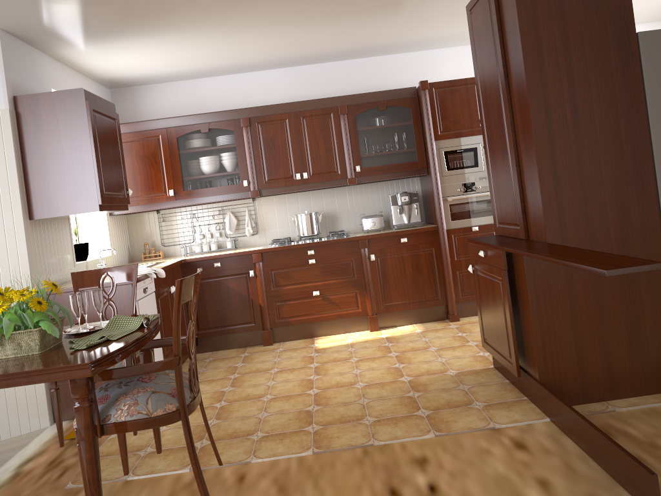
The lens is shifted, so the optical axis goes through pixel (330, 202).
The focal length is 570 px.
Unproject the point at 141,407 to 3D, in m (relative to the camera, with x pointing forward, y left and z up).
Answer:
(1.86, 0.61, -0.67)

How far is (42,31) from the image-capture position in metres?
3.64

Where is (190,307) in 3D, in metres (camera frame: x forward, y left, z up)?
(1.98, 0.49, -0.36)

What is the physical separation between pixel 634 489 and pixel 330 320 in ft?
10.2

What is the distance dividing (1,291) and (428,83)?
12.0 ft

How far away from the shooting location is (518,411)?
9.10 feet

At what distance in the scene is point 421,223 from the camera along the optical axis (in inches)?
195

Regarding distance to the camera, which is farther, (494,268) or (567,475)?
(494,268)

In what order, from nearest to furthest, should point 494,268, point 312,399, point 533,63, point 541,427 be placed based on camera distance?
1. point 541,427
2. point 533,63
3. point 494,268
4. point 312,399

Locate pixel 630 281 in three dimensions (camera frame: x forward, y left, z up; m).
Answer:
(2.76, -1.45, -0.38)

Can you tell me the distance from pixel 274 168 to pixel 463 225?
170 centimetres

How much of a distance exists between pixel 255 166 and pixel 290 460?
2833mm

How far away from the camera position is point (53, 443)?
318cm

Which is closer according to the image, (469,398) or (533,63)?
(533,63)

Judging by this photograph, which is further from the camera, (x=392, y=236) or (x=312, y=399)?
(x=392, y=236)

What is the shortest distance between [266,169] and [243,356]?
1.57 metres

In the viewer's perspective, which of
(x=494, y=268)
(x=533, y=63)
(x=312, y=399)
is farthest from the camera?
(x=312, y=399)

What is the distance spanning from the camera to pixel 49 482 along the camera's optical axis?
2682mm

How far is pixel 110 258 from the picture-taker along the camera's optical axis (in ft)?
15.8

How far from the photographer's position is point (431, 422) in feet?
9.12

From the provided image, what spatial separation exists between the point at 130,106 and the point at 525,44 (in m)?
3.85

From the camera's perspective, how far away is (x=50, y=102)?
3560 millimetres

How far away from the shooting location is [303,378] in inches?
148
